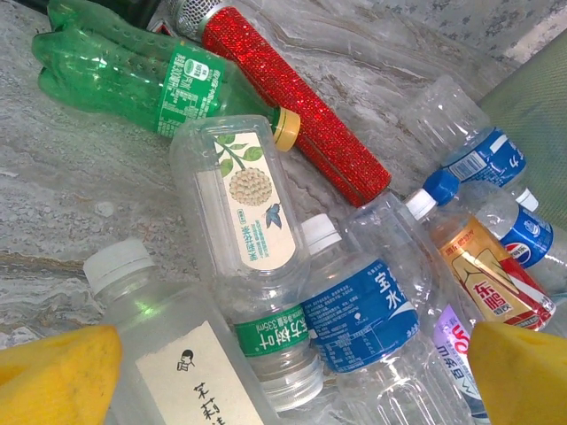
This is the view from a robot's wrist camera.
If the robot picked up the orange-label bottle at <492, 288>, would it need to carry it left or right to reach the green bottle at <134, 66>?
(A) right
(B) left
B
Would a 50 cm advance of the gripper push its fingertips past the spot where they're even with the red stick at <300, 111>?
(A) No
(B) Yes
B
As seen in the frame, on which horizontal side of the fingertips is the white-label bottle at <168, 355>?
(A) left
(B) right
A
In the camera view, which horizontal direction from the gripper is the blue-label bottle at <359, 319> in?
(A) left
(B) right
B
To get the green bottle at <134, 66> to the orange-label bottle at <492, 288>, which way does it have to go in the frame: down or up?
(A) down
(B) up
A
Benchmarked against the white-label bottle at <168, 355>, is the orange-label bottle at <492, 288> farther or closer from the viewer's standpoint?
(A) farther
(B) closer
A
